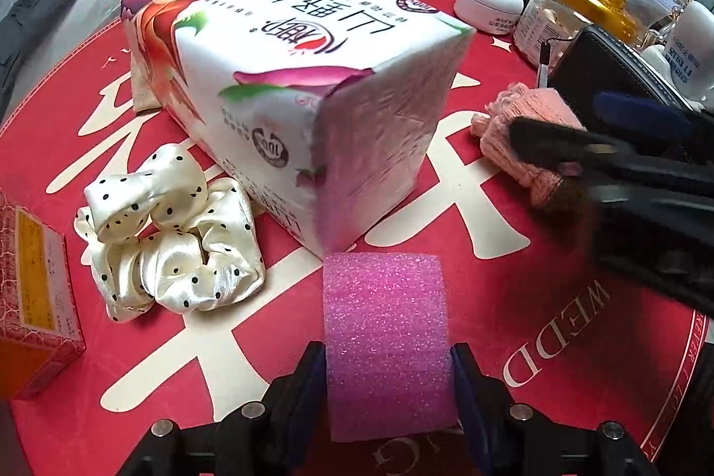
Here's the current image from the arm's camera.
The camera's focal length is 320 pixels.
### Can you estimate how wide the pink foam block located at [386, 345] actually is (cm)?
4.9 cm

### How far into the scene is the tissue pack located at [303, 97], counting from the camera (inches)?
2.5 in

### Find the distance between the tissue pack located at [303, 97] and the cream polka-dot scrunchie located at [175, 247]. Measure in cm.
9.1 cm

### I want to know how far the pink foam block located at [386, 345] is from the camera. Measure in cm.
12.2 cm

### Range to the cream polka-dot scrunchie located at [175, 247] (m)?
0.112 m

